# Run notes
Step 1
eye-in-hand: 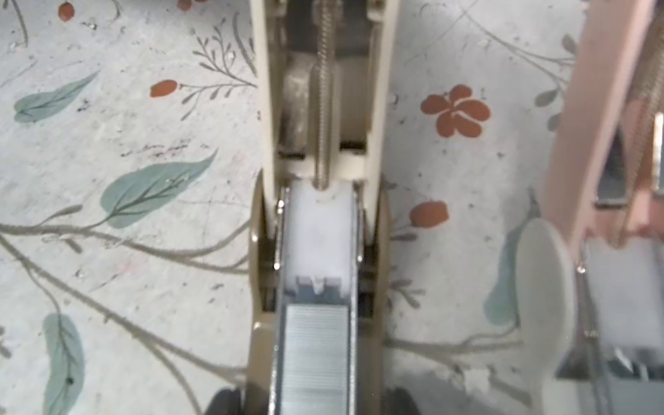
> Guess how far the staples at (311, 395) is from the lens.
around 8.5 centimeters
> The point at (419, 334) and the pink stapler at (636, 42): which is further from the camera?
the point at (419, 334)
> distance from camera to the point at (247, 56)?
around 13.9 centimeters
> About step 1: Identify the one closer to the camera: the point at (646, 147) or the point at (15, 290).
the point at (646, 147)
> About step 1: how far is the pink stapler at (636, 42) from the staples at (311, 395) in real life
around 7.2 centimeters
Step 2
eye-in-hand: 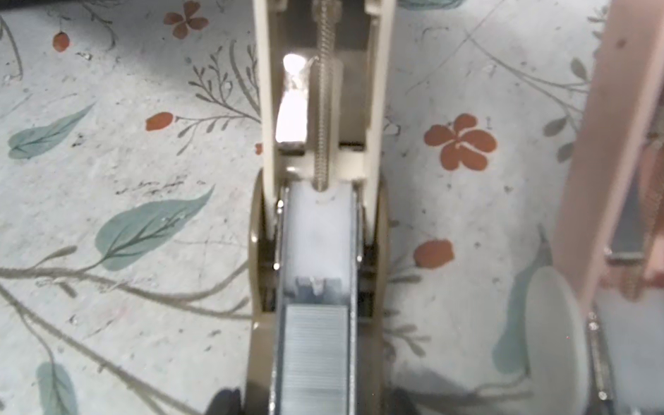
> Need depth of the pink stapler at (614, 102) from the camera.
around 6.9 centimeters
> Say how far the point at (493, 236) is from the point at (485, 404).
around 3.4 centimeters
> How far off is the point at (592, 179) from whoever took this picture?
around 7.8 centimeters
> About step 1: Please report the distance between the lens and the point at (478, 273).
around 11.4 centimeters
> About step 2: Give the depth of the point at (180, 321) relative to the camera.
around 11.5 centimeters
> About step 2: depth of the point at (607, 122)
around 7.2 centimeters
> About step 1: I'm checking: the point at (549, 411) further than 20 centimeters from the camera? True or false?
false
